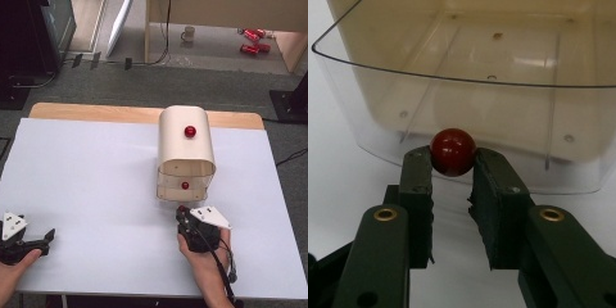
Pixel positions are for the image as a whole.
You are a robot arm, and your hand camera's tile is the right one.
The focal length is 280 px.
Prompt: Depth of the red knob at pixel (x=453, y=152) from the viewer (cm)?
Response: 10.0 centimetres

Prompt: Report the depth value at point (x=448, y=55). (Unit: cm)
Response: 24.7 centimetres

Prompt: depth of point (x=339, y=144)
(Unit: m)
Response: 0.186 metres

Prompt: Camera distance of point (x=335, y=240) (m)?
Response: 0.143 metres

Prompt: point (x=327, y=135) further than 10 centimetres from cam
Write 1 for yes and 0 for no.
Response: 1

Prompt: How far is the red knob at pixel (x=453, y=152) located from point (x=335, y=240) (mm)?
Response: 91 millimetres

